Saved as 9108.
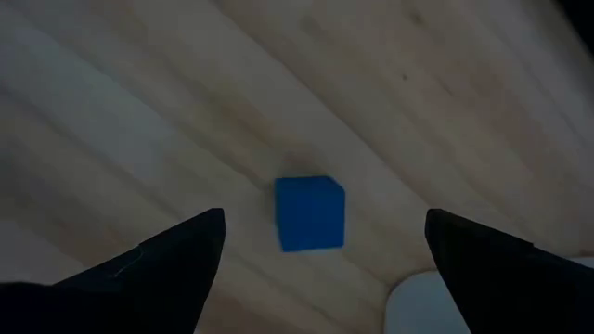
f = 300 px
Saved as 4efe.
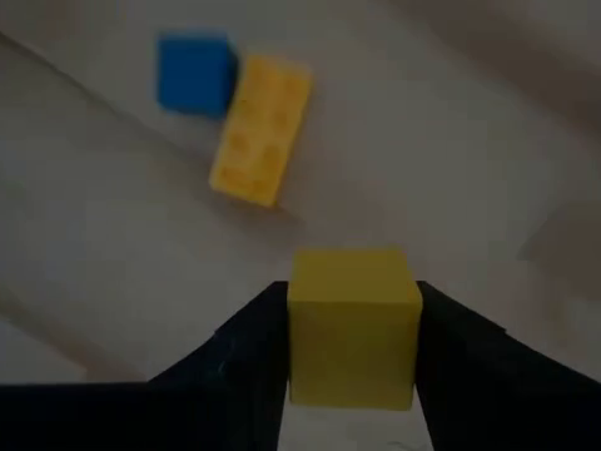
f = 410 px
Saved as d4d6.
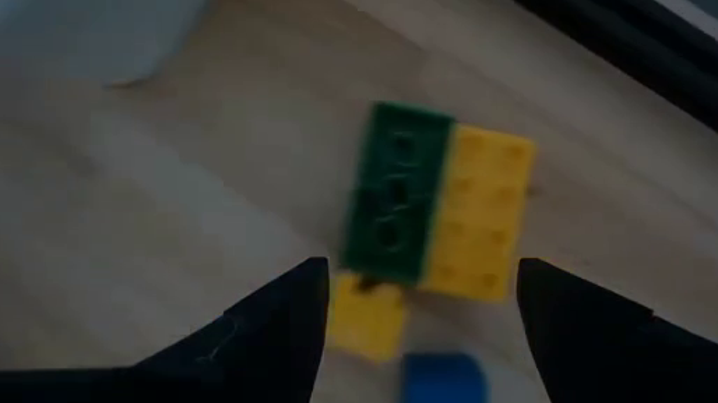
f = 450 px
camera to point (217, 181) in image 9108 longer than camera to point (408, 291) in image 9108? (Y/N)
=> N
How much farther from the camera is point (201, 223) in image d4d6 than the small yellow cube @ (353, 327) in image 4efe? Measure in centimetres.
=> 11.1
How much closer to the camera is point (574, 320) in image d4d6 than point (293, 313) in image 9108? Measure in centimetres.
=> 10.6
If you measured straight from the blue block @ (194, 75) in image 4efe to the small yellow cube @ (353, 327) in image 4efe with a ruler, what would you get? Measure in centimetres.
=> 13.6
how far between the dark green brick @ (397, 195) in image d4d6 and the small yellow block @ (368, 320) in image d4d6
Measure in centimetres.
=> 4.7
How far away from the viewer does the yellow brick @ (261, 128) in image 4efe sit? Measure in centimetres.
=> 18.6
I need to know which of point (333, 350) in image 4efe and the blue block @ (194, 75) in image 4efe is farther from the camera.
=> blue block @ (194, 75) in image 4efe
